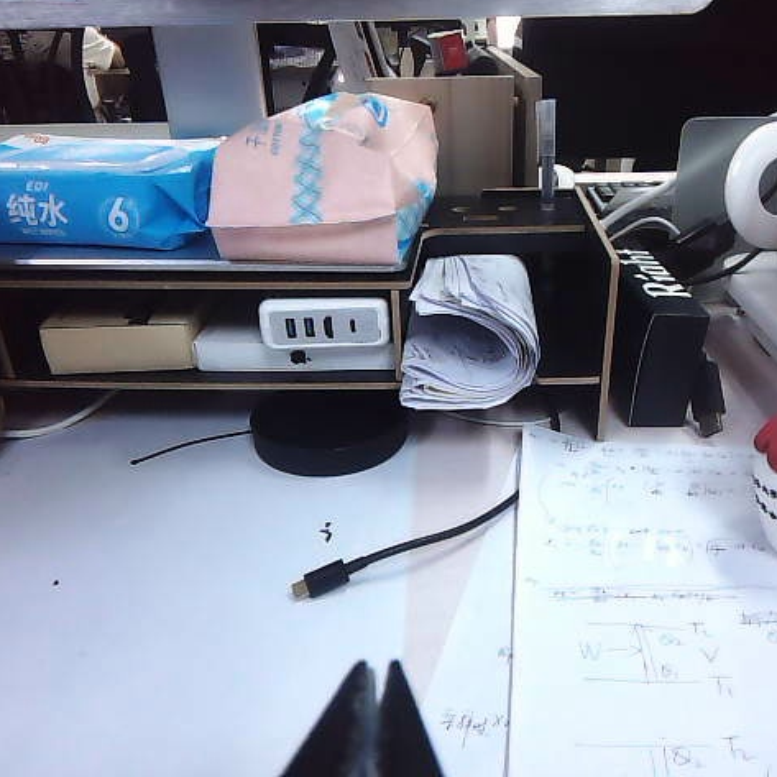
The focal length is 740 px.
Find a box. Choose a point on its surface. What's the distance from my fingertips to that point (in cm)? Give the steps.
Where the fingertips would meet: at (383, 671), depth ≈ 9.6 cm
Box: at (138, 332), depth ≈ 46.7 cm
Forward = object depth − fingertip depth = 46.7 − 9.6 = 37.1 cm
Right of the fingertips ≈ -18.7 cm
Down from the fingertips ≈ -6.7 cm
Distance = √(forward² + right² + down²) = √(37.1² + (-18.7)² + (-6.7)²) = 42.1 cm
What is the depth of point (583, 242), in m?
0.517
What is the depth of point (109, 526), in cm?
40.4
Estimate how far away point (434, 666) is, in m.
0.316
